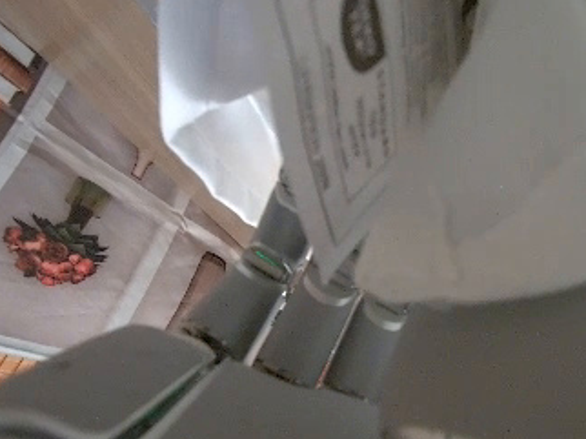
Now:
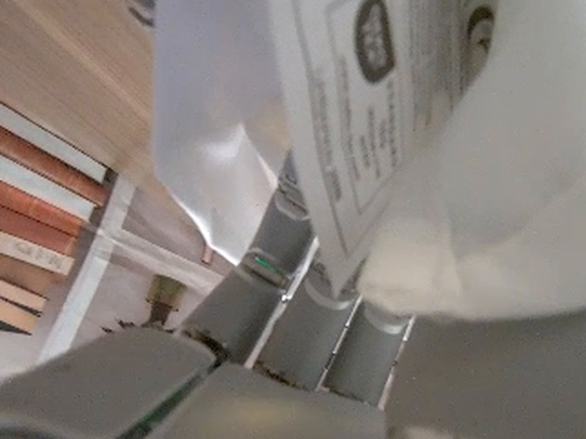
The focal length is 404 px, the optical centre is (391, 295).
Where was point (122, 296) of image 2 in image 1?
[39, 190]
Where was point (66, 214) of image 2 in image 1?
out of view
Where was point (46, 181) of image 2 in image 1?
out of view
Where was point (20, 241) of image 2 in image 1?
out of view
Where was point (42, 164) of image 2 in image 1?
out of view
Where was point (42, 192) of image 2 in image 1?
out of view
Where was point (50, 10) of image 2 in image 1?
out of view
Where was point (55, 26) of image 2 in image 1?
out of view
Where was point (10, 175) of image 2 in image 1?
out of view
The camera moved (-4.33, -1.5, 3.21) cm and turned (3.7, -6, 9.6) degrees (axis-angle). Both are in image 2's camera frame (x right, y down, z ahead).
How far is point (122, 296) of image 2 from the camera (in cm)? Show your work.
Same point in image 1: (39, 190)
Lens distortion: small, but non-square pixels can throw off triangulation
Depth by eye ≈ 41.7 cm
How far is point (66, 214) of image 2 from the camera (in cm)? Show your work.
Same point in image 1: out of view, so can't triangulate
Depth by eye ≈ 36.3 cm
